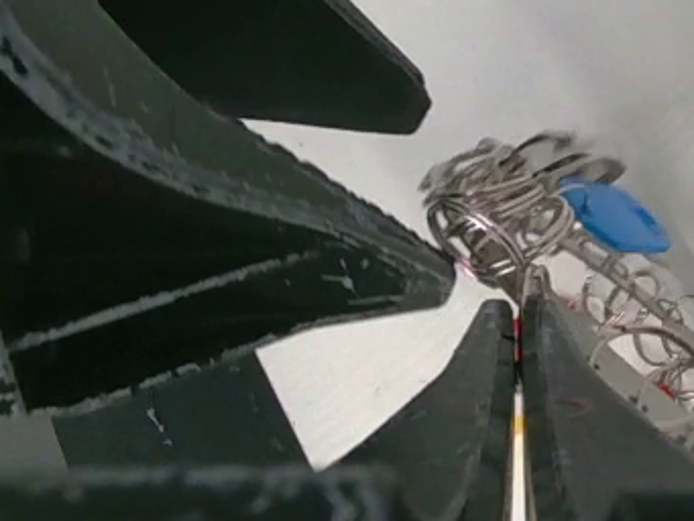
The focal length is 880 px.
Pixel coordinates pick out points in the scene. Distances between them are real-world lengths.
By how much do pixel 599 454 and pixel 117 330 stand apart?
9.8 cm

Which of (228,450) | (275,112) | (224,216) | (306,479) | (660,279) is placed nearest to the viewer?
(306,479)

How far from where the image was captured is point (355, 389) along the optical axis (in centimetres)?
36.2

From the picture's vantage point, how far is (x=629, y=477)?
7.4cm

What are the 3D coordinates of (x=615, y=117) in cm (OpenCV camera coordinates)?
(9.6, -5.1, 30.2)

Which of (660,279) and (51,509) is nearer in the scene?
(51,509)

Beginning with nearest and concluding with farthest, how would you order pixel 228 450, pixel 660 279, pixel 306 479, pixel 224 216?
pixel 306 479 < pixel 224 216 < pixel 660 279 < pixel 228 450

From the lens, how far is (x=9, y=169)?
0.120 metres

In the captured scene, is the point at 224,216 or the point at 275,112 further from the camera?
the point at 275,112

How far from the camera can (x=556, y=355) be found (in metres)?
0.110

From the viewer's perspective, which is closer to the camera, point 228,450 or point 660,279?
point 660,279

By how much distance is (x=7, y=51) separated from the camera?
0.297 ft

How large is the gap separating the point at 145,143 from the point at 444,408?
0.047 metres

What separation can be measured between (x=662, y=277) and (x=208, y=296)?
0.184 m

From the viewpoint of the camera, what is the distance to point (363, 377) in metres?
0.361

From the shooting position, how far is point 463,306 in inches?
13.22

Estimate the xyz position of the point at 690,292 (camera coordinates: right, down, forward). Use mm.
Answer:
(115, 11, 280)

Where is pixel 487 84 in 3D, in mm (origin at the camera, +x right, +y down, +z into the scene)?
(55, -69, 337)

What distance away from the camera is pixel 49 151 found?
0.121 meters

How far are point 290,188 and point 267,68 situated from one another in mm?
65

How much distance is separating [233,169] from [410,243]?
1.64 inches

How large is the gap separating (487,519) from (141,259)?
9.6 centimetres

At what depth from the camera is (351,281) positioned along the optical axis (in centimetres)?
15.8
